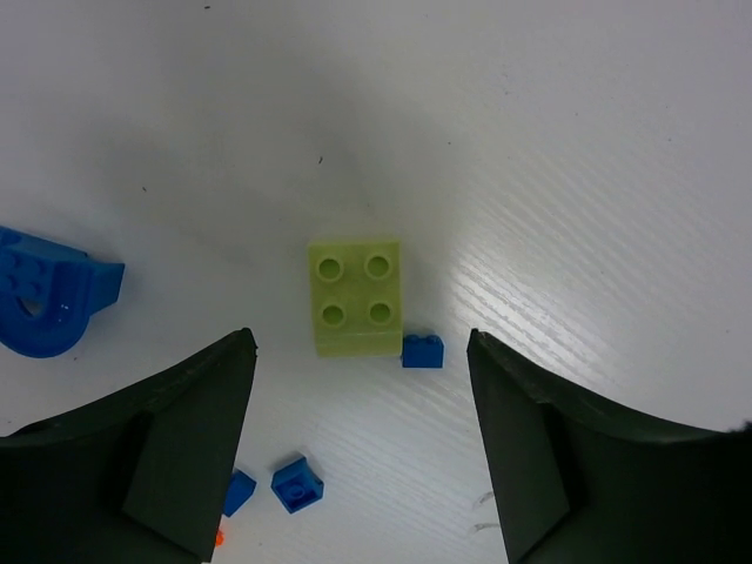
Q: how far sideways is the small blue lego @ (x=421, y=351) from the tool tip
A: My estimate is 23 millimetres to the right.
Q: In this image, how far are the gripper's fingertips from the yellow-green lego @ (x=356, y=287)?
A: About 19 millimetres from the yellow-green lego @ (x=356, y=287).
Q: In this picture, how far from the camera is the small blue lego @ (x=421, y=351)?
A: About 178 millimetres.
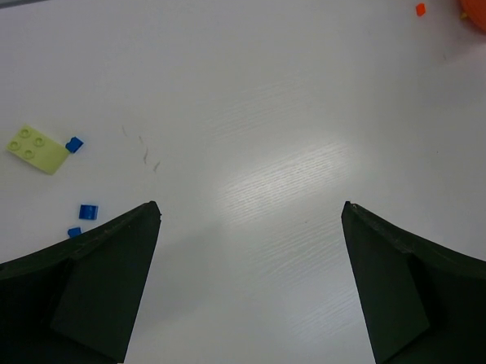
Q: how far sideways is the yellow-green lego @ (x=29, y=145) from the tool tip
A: My estimate is 238 millimetres to the left.
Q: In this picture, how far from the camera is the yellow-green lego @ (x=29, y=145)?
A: About 331 millimetres.
